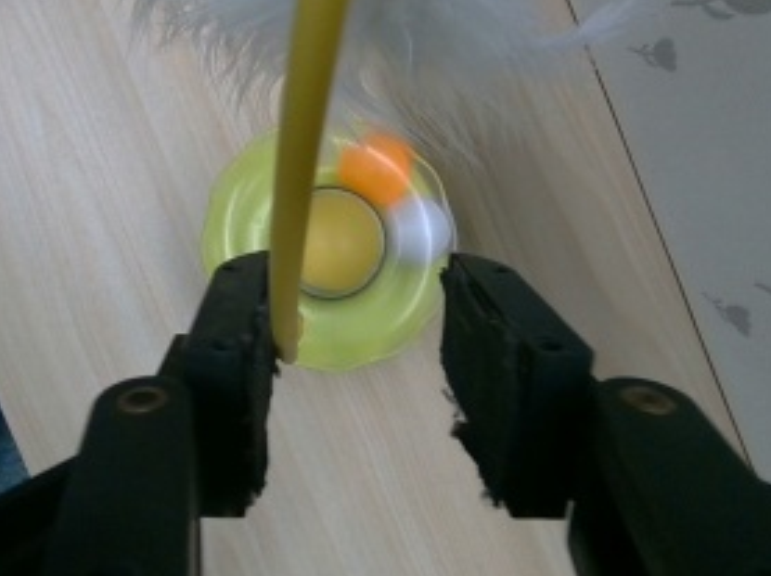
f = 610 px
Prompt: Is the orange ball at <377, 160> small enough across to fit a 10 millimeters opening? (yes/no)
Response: No.

